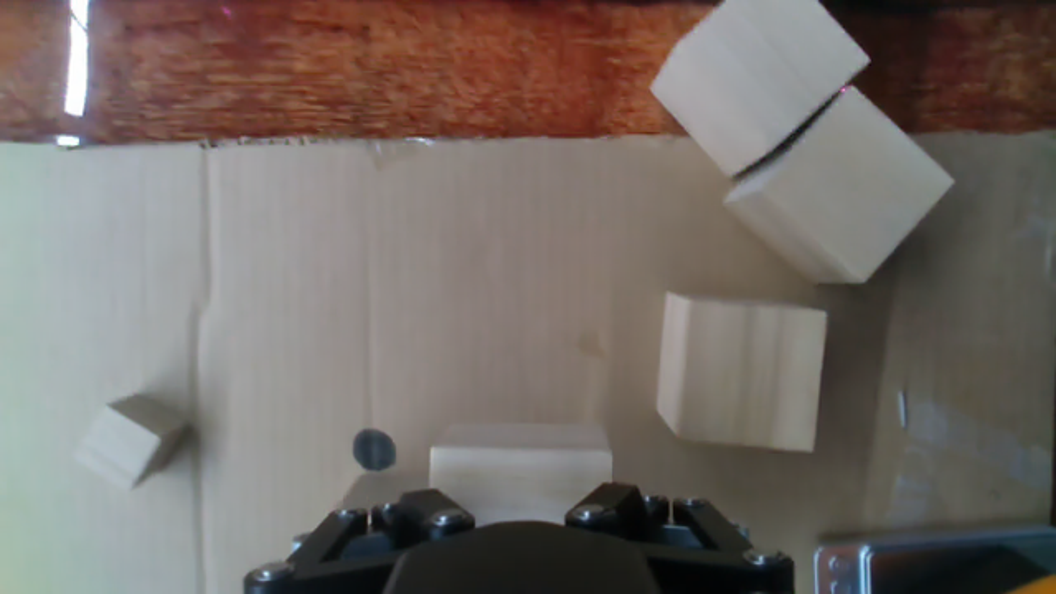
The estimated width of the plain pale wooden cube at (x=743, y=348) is 7.1 centimeters.
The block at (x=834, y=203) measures 7.6 centimeters across.
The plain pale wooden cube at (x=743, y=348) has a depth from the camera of 32.2 centimeters.
